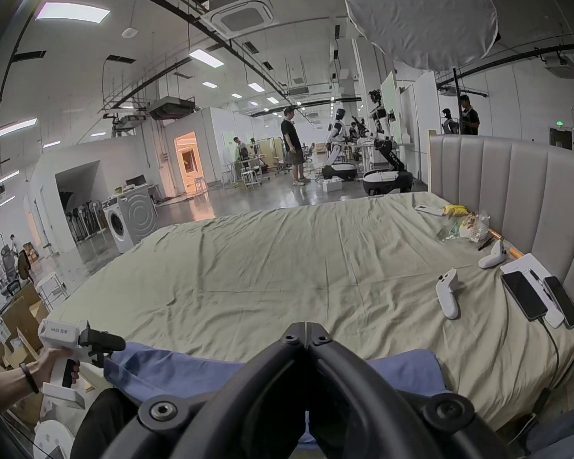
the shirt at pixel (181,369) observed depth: 321 mm.
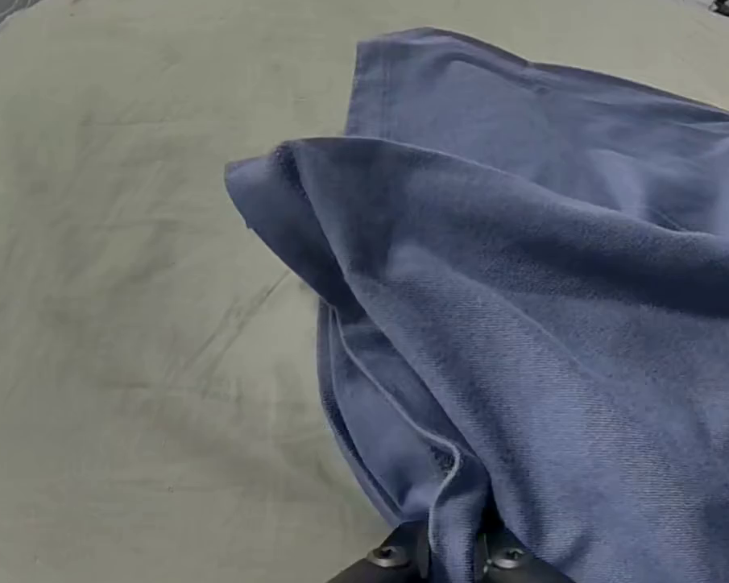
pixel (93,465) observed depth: 99 mm.
